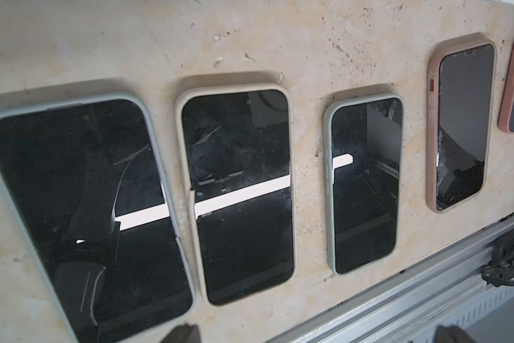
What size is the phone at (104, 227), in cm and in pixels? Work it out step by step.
Physical span ≈ 14.6 cm
Edge pixels: (55, 103), (145, 329)
Span in pixels = √((145 - 55)² + (329 - 103)²) = 243 px
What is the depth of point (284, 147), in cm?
22.7
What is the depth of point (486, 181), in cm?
36.5
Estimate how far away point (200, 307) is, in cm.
24.2
